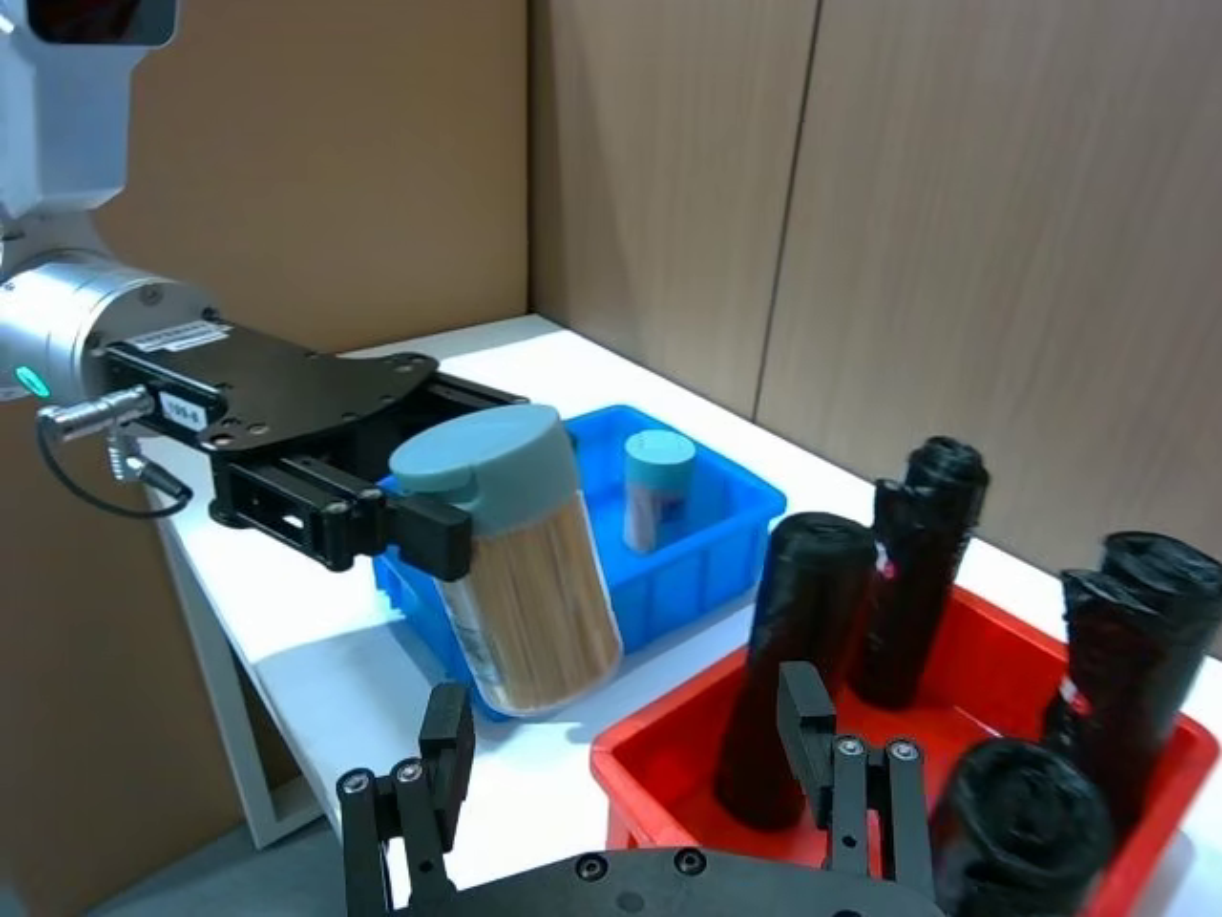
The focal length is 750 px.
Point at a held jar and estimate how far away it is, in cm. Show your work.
Location: (516, 558)
Endpoints: (465, 415), (576, 696)
Size in pixels = sqrt((576 - 465)**2 + (696 - 415)**2) = 302 px
Actual size ~ 8.8 cm
Distance from the camera = focal length * actual size / size in pixels = 750 * 8.8 / 302 = 21.9 cm
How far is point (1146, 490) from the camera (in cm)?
50.1
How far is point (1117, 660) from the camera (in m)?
0.308
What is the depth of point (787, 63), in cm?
61.1
